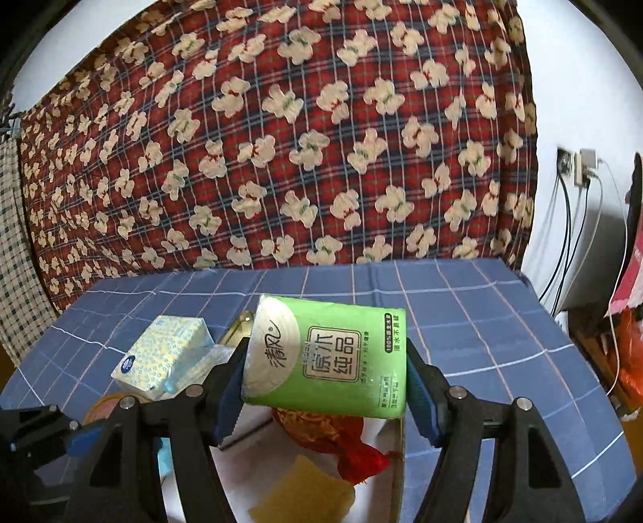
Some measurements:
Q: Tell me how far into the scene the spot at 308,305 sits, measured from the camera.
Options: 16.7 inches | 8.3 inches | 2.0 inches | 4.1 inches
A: 4.1 inches
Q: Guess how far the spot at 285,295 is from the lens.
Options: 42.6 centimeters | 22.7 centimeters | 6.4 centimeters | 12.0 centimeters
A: 42.6 centimeters
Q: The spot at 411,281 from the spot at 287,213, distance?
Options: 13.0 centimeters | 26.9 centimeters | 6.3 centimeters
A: 26.9 centimeters
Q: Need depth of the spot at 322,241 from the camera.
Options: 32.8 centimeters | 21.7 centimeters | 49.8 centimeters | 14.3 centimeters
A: 49.8 centimeters
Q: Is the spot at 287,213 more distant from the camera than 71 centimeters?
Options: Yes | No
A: No
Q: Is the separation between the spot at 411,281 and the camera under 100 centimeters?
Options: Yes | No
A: Yes
